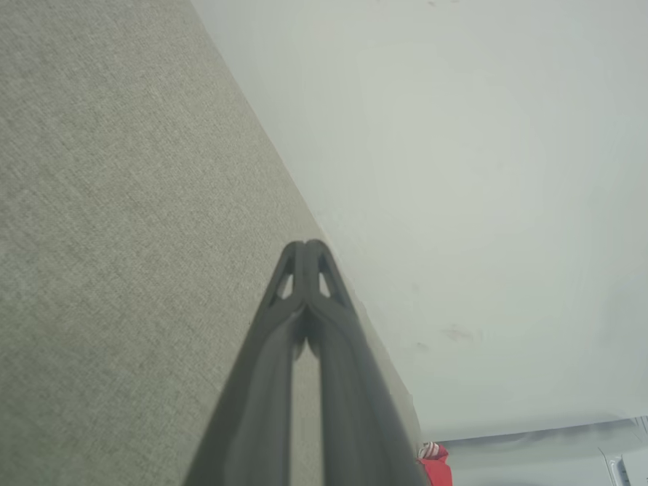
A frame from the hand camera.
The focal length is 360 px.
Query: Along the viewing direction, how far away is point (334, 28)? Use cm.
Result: Maybe 52 centimetres.
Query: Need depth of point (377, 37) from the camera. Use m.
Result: The depth is 0.52 metres.
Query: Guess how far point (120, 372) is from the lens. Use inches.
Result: 6 inches or so.
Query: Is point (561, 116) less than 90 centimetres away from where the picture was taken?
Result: yes
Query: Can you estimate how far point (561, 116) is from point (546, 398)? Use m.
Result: Roughly 0.83 metres.
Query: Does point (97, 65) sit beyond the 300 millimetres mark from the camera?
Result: no
